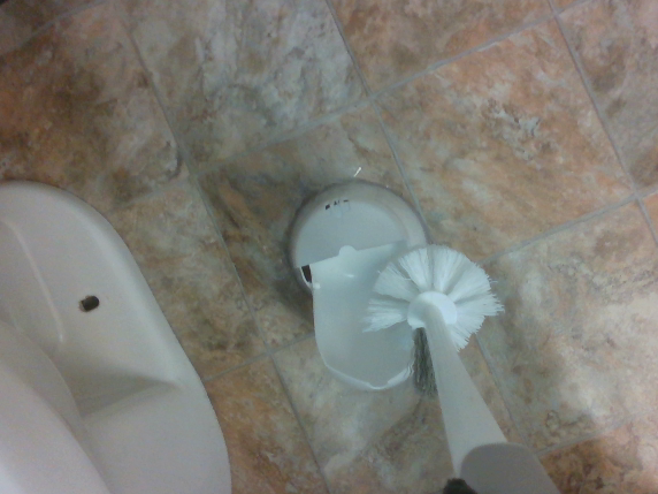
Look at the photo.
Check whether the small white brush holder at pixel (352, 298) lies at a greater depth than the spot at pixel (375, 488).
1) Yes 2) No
2
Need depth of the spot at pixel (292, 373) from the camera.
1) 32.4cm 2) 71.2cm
2
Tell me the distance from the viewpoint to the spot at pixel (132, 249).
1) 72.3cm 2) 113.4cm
1
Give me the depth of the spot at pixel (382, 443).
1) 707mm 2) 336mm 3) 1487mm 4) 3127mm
1
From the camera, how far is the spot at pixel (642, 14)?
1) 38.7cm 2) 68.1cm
2
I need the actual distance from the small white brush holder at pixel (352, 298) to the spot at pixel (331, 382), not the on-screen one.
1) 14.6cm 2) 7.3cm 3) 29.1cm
1
